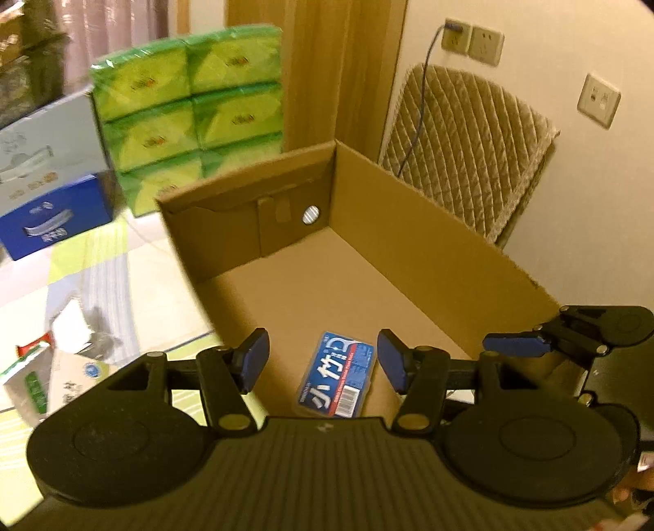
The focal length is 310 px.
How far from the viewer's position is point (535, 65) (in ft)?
1.418

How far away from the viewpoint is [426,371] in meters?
0.083

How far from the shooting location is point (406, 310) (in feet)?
1.109

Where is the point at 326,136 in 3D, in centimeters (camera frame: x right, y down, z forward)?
(0.6, -34.3, 79.1)

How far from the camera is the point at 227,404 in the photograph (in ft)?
0.220

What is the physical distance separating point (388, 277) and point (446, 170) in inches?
18.16

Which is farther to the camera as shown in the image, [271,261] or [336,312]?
[271,261]

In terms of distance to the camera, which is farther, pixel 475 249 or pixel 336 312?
pixel 336 312

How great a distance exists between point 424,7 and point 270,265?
78.3 centimetres

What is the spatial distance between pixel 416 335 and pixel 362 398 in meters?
0.113

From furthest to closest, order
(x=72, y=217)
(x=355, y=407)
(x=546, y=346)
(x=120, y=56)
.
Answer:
(x=72, y=217), (x=120, y=56), (x=355, y=407), (x=546, y=346)

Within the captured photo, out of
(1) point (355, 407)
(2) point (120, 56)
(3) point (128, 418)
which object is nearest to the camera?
(3) point (128, 418)

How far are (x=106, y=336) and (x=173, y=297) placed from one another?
9.5 cm

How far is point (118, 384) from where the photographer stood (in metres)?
0.068

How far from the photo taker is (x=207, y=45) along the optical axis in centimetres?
29.8

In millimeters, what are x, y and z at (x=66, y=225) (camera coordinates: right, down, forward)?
(-402, -56, 347)

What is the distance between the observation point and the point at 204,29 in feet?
1.767

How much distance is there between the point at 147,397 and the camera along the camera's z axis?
62 mm

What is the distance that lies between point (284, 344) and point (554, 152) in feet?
2.163

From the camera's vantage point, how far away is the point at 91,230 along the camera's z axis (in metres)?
0.379

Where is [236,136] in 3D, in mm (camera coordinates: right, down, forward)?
(-129, -182, 407)

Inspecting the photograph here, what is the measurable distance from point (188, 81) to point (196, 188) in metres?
0.189

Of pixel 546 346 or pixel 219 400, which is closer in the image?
pixel 219 400
